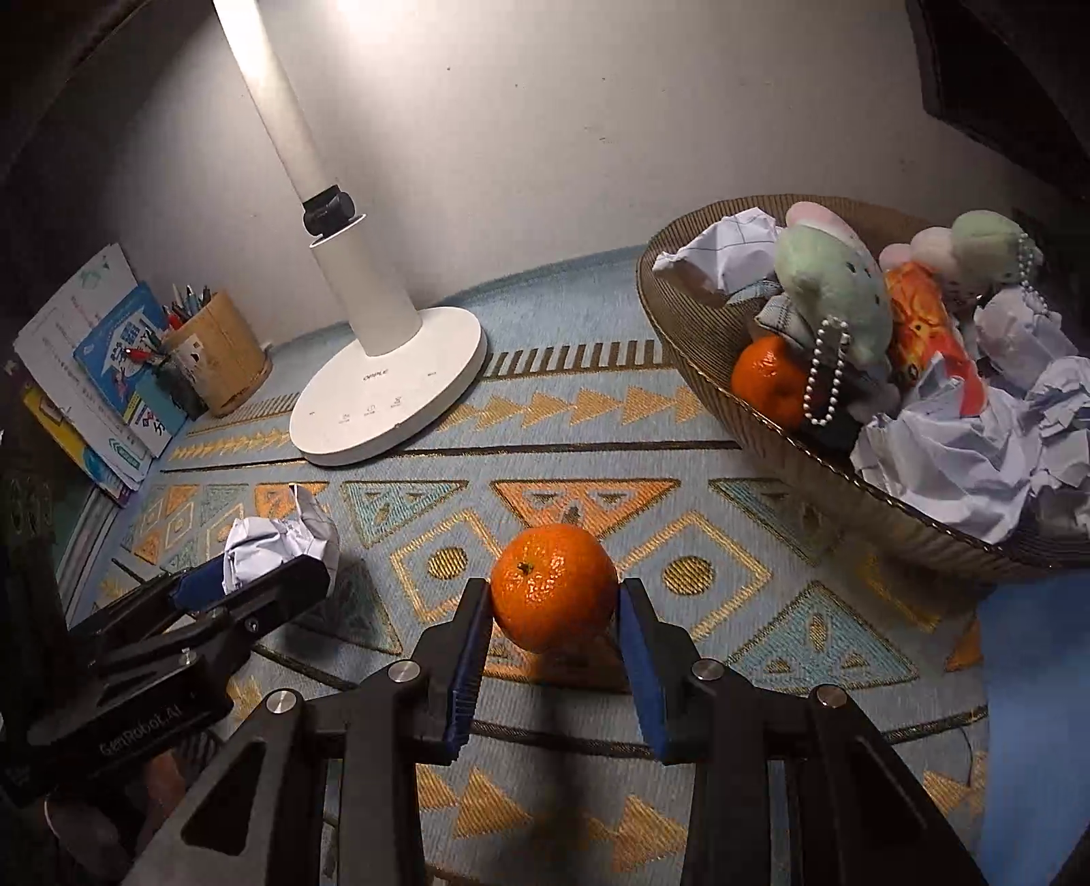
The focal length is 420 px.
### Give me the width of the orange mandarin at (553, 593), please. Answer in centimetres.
3.6 centimetres

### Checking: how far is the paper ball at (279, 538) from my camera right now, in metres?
0.141 metres

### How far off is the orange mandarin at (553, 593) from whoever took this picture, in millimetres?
108 millimetres

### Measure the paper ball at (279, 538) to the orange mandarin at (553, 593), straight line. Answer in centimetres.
11.3 centimetres

